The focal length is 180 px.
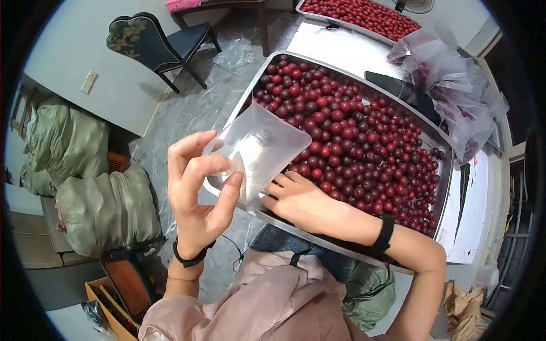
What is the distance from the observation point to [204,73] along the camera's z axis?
148.7cm

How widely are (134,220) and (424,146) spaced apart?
1.673 meters

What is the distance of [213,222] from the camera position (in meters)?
0.169

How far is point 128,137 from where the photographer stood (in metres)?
1.393

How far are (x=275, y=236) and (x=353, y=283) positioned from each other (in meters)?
0.732

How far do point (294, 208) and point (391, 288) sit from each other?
3.216 feet

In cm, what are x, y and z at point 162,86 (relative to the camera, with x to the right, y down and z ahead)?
(-150.2, -112.2, 185.9)

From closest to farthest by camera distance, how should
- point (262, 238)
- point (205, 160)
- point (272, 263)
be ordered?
point (205, 160) < point (272, 263) < point (262, 238)

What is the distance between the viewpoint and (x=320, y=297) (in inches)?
10.38

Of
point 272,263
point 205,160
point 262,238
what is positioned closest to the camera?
point 205,160

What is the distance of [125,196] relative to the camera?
93.5cm

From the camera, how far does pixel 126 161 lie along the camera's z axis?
4.420ft

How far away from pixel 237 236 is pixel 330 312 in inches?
42.34

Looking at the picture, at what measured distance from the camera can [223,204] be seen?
169 millimetres

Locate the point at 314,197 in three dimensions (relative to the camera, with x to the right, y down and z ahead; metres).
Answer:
(0.062, 0.042, 0.249)

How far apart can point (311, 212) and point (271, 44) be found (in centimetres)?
162.8

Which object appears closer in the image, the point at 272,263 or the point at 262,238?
the point at 272,263

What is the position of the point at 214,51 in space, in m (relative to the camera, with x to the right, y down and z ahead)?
(-0.633, -1.281, 1.522)

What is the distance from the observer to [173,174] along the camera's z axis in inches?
6.03

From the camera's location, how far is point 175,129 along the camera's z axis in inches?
53.32

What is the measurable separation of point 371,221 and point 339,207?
0.052 meters
